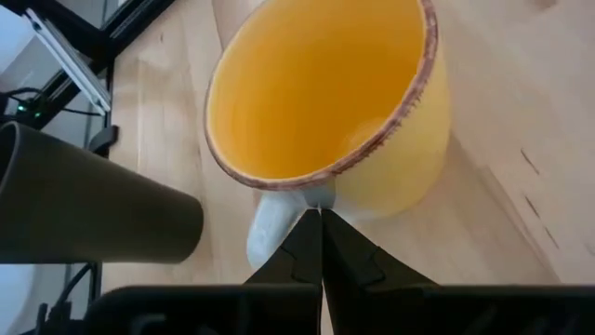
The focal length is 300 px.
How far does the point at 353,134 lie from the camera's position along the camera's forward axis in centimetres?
16.5

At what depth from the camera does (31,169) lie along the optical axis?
5.84 inches

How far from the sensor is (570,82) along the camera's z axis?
0.148m

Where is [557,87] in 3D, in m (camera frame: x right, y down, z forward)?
(0.132, -0.042, 0.150)

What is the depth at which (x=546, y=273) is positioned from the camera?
13.0cm

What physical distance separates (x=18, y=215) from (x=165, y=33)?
0.332 m

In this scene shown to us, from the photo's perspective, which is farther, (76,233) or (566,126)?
(76,233)

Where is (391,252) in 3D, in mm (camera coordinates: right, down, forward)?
(53, 45, 166)

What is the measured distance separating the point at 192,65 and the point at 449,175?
0.959 ft

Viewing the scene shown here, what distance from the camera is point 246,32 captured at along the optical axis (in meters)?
0.123

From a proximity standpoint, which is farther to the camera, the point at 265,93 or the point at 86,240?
the point at 86,240

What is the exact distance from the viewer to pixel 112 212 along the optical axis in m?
0.185

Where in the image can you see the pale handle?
(271, 223)

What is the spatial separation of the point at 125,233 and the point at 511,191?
223 millimetres

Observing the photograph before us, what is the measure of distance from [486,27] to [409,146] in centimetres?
14.5

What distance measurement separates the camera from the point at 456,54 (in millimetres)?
183

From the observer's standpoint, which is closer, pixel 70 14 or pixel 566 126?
pixel 566 126

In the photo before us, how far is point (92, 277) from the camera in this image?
30.6 cm
